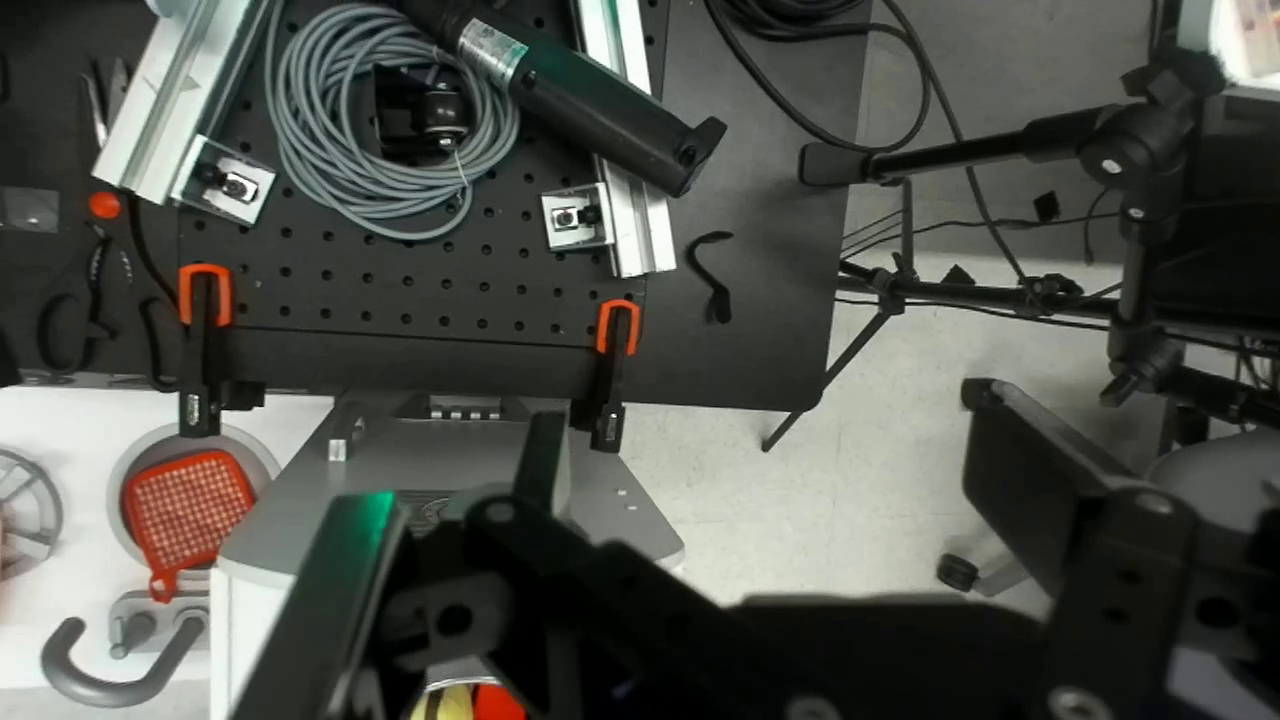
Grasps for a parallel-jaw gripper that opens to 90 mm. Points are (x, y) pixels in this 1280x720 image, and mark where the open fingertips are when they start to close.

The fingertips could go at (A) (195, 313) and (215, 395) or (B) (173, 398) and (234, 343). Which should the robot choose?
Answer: B

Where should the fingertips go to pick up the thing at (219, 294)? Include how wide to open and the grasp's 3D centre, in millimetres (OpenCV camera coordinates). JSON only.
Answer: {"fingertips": [[170, 380], [239, 328]], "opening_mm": 54, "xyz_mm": [-275, -3, 466]}

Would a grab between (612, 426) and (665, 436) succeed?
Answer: No

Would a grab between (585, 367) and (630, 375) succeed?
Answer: Yes

